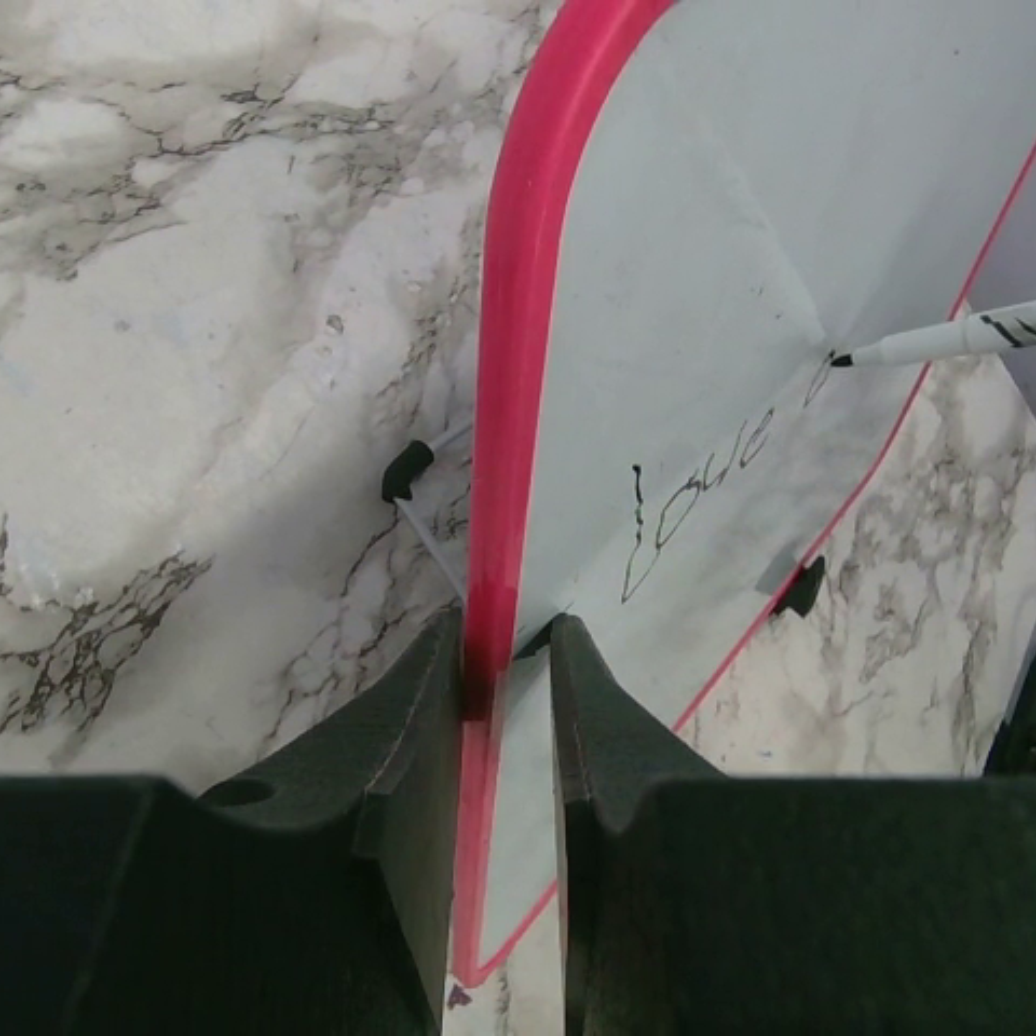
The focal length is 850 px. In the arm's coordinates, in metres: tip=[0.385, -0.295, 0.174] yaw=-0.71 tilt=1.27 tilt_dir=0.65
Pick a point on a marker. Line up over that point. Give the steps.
Marker: at (1026, 326)
Where the gripper would land: (255, 716)
Offset right in the image ≈ 0.102 m
Offset up in the image ≈ 0.073 m
Image right, in the arm's axes = (cos(yaw), sin(yaw)) = (cos(-0.71), sin(-0.71)) = (0.758, -0.652)
Image up, in the arm's axes = (-sin(yaw), cos(yaw)) = (0.652, 0.758)
Move = offset right · image right + offset up · image up = 0.102 · (0.758, -0.652) + 0.073 · (0.652, 0.758) = (0.125, -0.011) m
New position = tip + move = (0.385, -0.295) + (0.125, -0.011) = (0.510, -0.306) m
Length of the move = √(0.125² + (-0.011)²) = 0.125 m
Lined up to begin with (within 0.02 m)? 0.125 ≥ 0.02, so no
